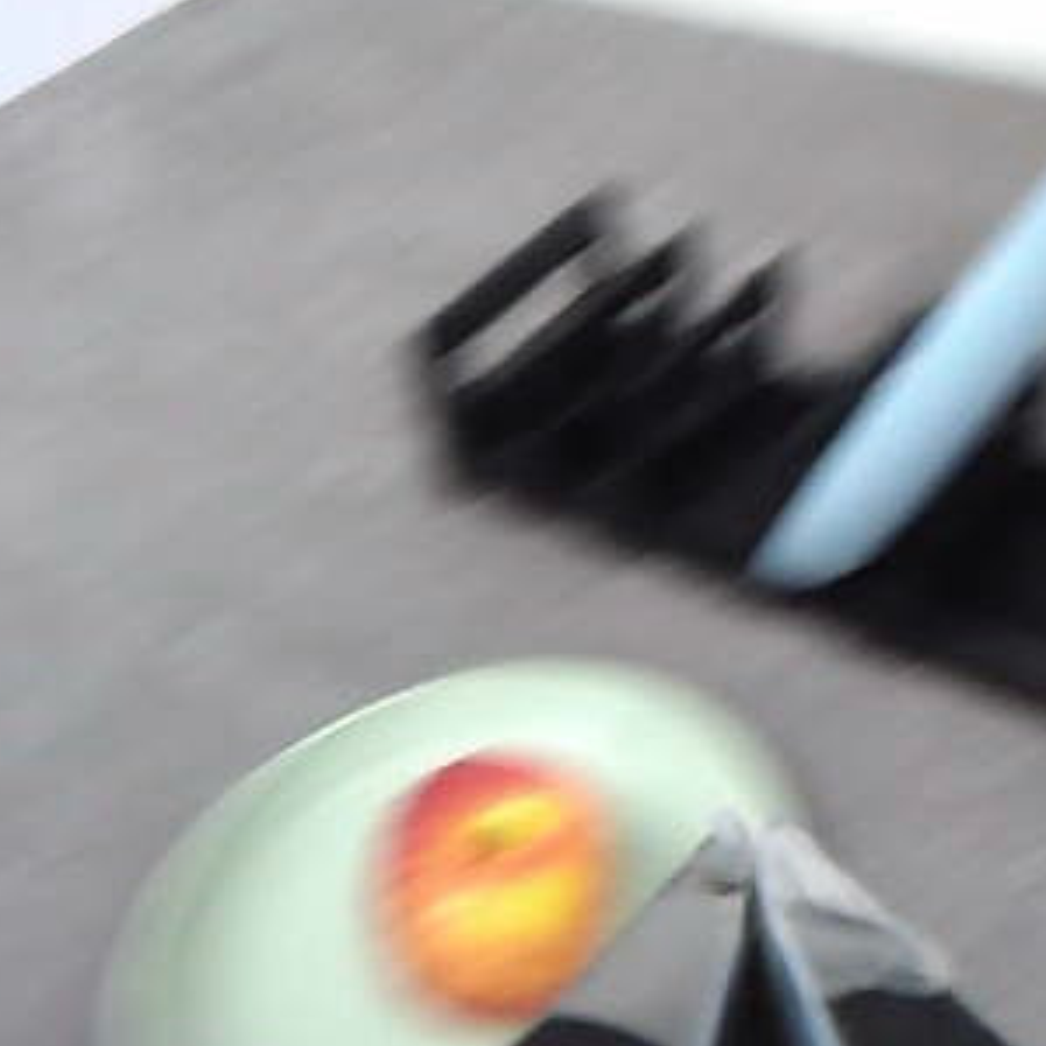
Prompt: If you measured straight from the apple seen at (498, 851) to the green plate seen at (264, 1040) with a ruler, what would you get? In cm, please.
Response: 10.9 cm

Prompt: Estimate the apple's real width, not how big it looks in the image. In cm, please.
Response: 6.2 cm

